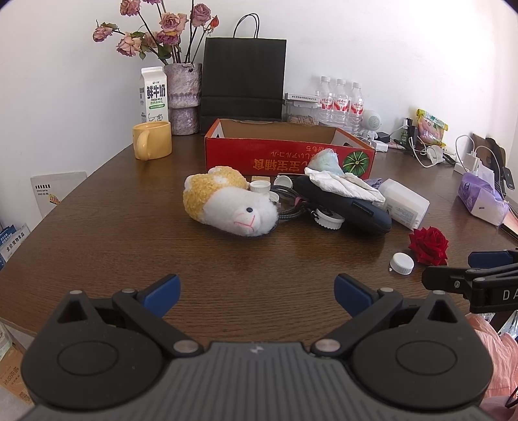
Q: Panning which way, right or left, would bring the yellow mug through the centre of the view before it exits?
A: left
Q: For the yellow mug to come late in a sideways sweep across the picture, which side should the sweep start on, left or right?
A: right
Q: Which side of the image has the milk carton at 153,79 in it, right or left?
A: left
